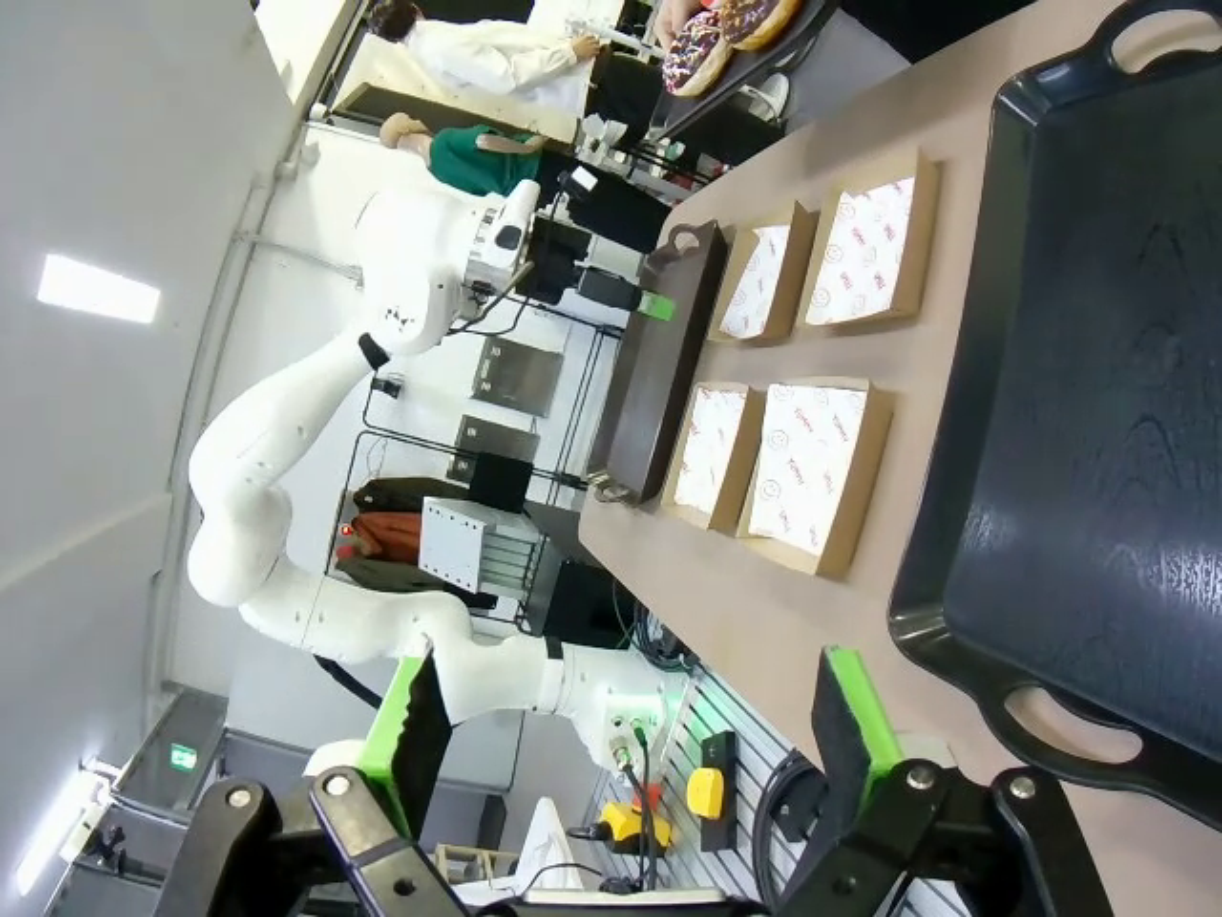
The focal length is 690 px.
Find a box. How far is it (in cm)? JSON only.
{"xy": [842, 514], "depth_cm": 47.5}
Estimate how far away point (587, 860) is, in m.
1.035
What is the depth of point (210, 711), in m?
3.604
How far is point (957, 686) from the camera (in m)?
0.323
